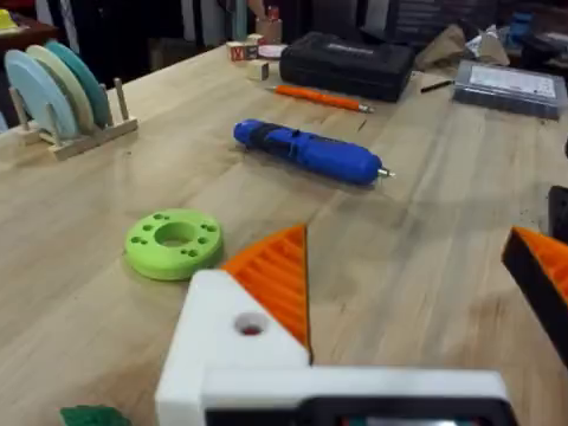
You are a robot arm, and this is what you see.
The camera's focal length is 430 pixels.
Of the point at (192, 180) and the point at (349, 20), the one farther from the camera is the point at (349, 20).
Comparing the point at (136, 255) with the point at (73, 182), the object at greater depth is the point at (73, 182).
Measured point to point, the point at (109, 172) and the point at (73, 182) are 4.2 cm apart.
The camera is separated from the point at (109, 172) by 54.1 cm.
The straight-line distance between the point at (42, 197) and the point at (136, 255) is 17.9 cm.
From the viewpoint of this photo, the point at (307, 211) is 49.0 cm away.
